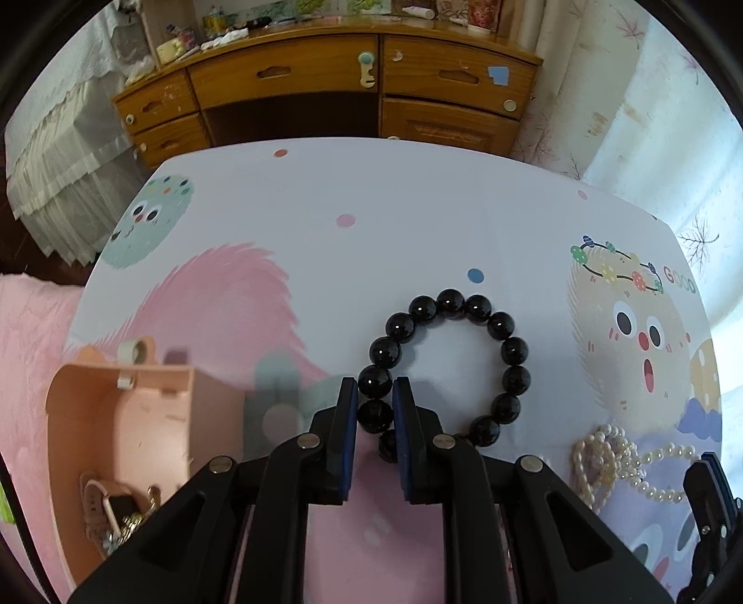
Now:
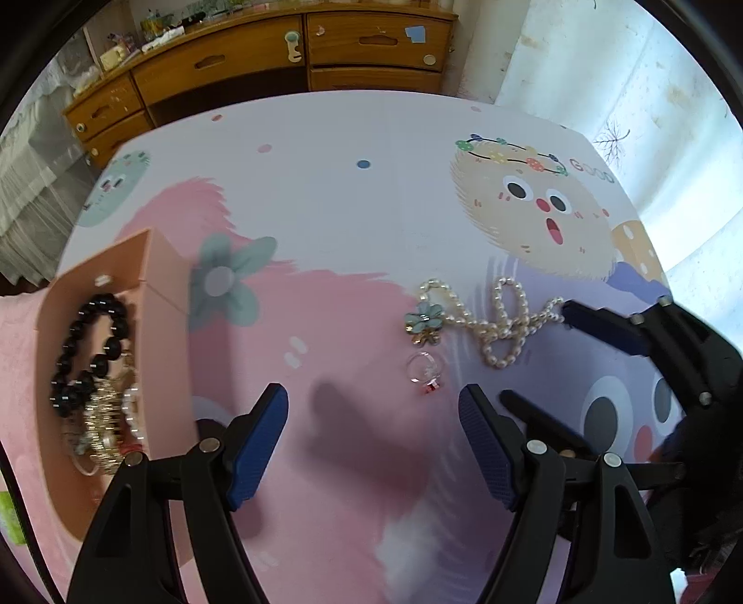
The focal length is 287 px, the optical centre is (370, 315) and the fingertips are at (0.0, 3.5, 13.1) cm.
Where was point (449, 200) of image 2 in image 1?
[566, 343]
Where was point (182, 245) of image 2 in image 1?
[233, 360]
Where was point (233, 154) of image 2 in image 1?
[302, 220]
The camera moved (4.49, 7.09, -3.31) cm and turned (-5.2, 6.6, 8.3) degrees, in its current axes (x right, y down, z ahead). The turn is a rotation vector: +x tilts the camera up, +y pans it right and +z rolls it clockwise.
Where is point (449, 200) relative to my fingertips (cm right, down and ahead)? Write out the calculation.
Match in image 1: (566, 343)
Lens distortion: too large to triangulate
Estimated depth ≈ 19.1 cm
Right of the camera ≈ 5.7 cm
Down from the camera ≈ -8.4 cm
From the fingertips = (right, down, depth) - fingertips = (5.7, -8.4, 19.1) - (0.0, 3.5, 13.1) = (5.7, -11.9, 6.0) cm
If I closed now, would that point be between the fingertips? no
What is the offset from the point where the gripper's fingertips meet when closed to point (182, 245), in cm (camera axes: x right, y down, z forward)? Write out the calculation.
Match in image 1: (233, 360)
Lens distortion: too large to triangulate
Estimated depth ≈ 17.0 cm
Right of the camera ≈ -13.5 cm
Down from the camera ≈ -5.0 cm
From the fingertips = (right, down, depth) - fingertips = (-13.5, -5.0, 17.0) - (0.0, 3.5, 13.1) = (-13.5, -8.5, 3.9) cm
If I closed now, would that point be between the fingertips? no
